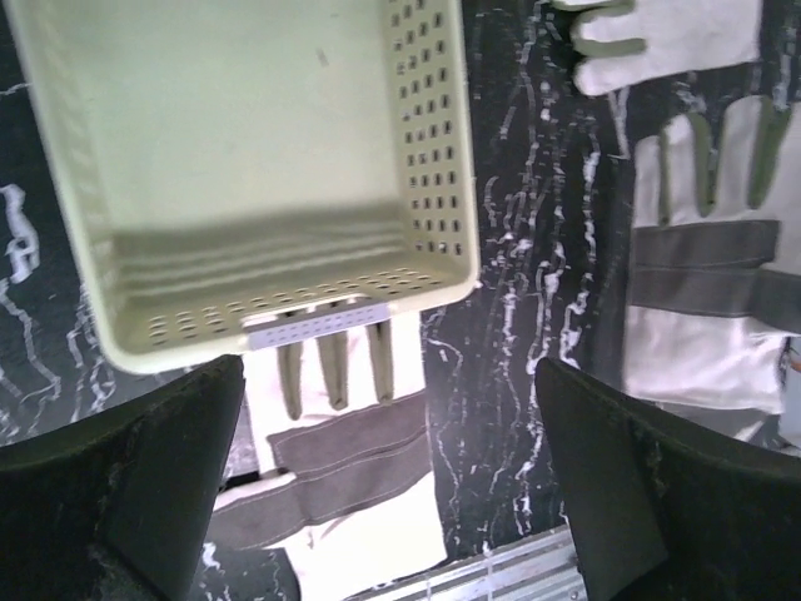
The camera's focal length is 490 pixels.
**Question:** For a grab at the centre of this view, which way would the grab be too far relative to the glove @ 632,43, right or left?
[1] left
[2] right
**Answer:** 1

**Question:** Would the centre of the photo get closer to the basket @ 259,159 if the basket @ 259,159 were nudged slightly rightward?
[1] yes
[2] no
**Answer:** 1

